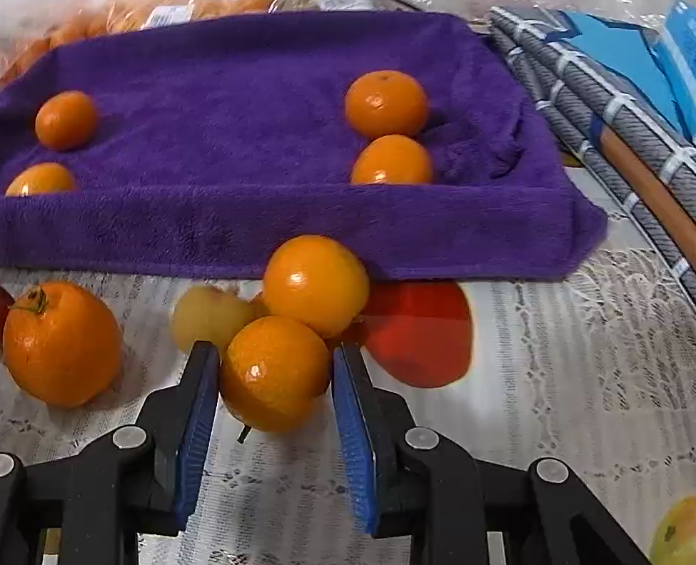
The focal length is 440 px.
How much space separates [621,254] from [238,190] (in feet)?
0.56

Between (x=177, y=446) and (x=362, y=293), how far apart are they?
79 millimetres

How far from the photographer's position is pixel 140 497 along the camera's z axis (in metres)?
0.07

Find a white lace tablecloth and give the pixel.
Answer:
[552,399]

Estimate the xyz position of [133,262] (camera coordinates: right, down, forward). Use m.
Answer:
(-0.084, -0.007, 0.159)

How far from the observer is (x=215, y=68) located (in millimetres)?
280

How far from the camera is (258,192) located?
14.4cm

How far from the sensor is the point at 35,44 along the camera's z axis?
28.7cm

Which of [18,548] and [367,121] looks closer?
[18,548]

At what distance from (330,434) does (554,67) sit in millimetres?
217

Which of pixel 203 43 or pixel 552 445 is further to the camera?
pixel 203 43

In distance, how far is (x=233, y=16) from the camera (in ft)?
0.89

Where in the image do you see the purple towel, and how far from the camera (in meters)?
(239, 128), 0.226 meters

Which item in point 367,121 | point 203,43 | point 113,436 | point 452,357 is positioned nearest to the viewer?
point 113,436

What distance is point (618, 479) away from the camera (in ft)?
0.38

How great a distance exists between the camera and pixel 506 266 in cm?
15.8

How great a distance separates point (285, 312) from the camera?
0.442 feet

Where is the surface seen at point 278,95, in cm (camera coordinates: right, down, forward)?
(-4.1, -11.5, 25.1)

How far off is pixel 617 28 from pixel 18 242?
42.1cm
